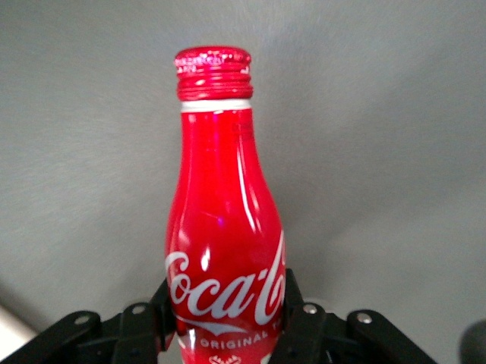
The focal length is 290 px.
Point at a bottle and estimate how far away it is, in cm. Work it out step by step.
Location: (225, 244)
Opposite edges: (172, 205), (275, 205)
Size in pixels = 275 - 172 = 103 px
Real size ≈ 3.9 cm
Distance = focal length · real size / size in pixels = 290 · 3.9 / 103 = 11.0 cm
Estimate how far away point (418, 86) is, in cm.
18.2
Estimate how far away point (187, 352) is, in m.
0.118
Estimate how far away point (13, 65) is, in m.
0.168
